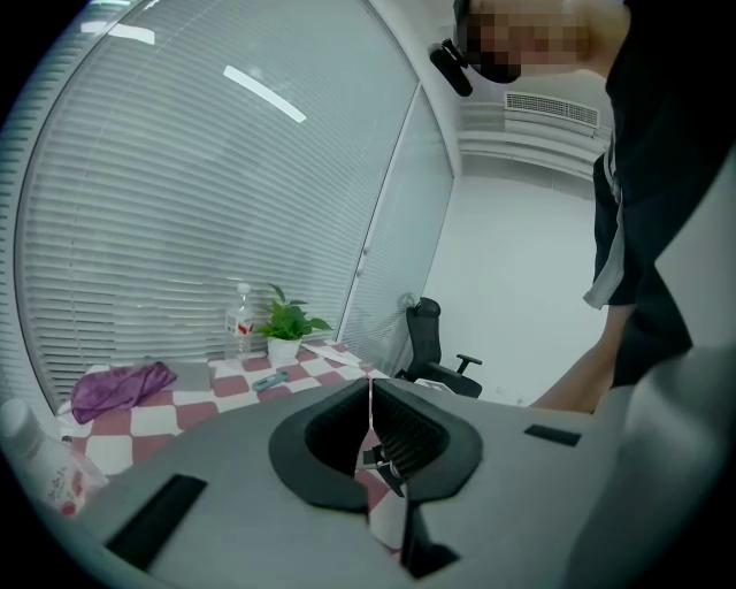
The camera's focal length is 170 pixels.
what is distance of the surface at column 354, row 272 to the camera 81cm.
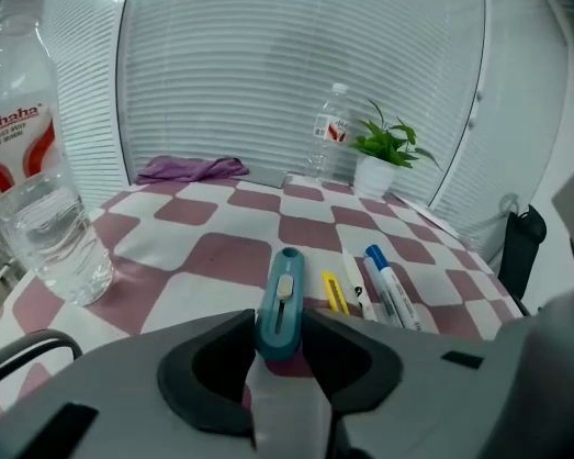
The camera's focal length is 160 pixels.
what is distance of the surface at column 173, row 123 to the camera 36cm.
